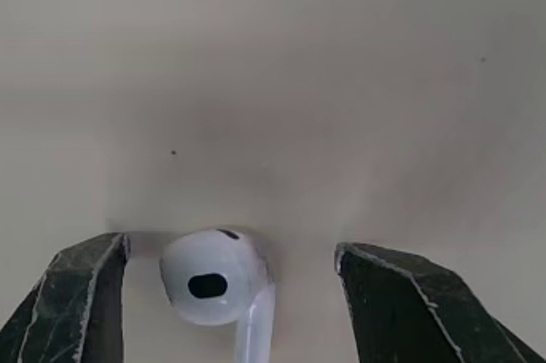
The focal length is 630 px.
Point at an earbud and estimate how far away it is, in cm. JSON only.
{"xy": [217, 279], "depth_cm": 9.9}
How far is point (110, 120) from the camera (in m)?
0.10
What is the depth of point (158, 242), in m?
0.11
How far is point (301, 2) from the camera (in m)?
0.10
